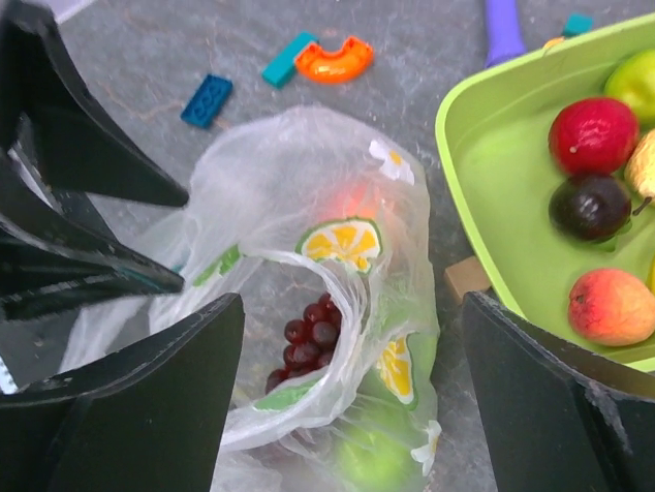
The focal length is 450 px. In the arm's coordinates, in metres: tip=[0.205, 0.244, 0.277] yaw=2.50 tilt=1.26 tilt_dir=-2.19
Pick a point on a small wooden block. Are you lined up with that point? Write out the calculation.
Small wooden block: at (466, 278)
Going straight down, the gripper lands at: (370, 350)
Error right in the image ≈ 0.078 m
Error up in the image ≈ 0.078 m
Image right, in the arm's axes = (cos(yaw), sin(yaw)) = (cos(2.50), sin(2.50)) = (-0.801, 0.598)
Image up, in the arm's axes = (-sin(yaw), cos(yaw)) = (-0.598, -0.801)
Move = error right × image right + error up × image up = 0.078 × (-0.801, 0.598) + 0.078 × (-0.598, -0.801) = (-0.109, -0.016) m
Goal = tip + move = (0.205, 0.244) + (-0.109, -0.016) = (0.096, 0.228) m
Length of the move = √((-0.109)² + (-0.016)²) = 0.110 m
Lined up (within 0.02 m)? 0.110 ≥ 0.02, so no
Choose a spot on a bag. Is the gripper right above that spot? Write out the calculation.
Bag: at (299, 226)
Going straight down, the gripper lands at: (370, 350)
Error right in the image ≈ -0.048 m
Error up in the image ≈ 0.085 m
Image right, in the arm's axes = (cos(yaw), sin(yaw)) = (cos(2.50), sin(2.50)) = (-0.801, 0.598)
Image up, in the arm's axes = (-sin(yaw), cos(yaw)) = (-0.598, -0.801)
Move = error right × image right + error up × image up = -0.048 × (-0.801, 0.598) + 0.085 × (-0.598, -0.801) = (-0.012, -0.097) m
Goal = tip + move = (0.205, 0.244) + (-0.012, -0.097) = (0.193, 0.147) m
Length of the move = √((-0.012)² + (-0.097)²) = 0.098 m
Lined up (within 0.02 m)? 0.098 ≥ 0.02, so no
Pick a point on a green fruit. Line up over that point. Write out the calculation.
Green fruit: at (652, 83)
Going straight down, the gripper lands at: (370, 350)
Error right in the image ≈ 0.254 m
Error up in the image ≈ 0.243 m
Image right, in the arm's axes = (cos(yaw), sin(yaw)) = (cos(2.50), sin(2.50)) = (-0.801, 0.598)
Image up, in the arm's axes = (-sin(yaw), cos(yaw)) = (-0.598, -0.801)
Move = error right × image right + error up × image up = 0.254 × (-0.801, 0.598) + 0.243 × (-0.598, -0.801) = (-0.349, -0.043) m
Goal = tip + move = (0.205, 0.244) + (-0.349, -0.043) = (-0.144, 0.201) m
Length of the move = √((-0.349)² + (-0.043)²) = 0.352 m
Already lined up (within 0.02 m)? 0.352 ≥ 0.02, so no
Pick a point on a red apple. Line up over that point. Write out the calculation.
Red apple: at (594, 129)
Going straight down, the gripper lands at: (370, 350)
Error right in the image ≈ 0.192 m
Error up in the image ≈ 0.194 m
Image right, in the arm's axes = (cos(yaw), sin(yaw)) = (cos(2.50), sin(2.50)) = (-0.801, 0.598)
Image up, in the arm's axes = (-sin(yaw), cos(yaw)) = (-0.598, -0.801)
Move = error right × image right + error up × image up = 0.192 × (-0.801, 0.598) + 0.194 × (-0.598, -0.801) = (-0.270, -0.041) m
Goal = tip + move = (0.205, 0.244) + (-0.270, -0.041) = (-0.065, 0.203) m
Length of the move = √((-0.270)² + (-0.041)²) = 0.273 m
Already lined up (within 0.02 m)? 0.273 ≥ 0.02, so no
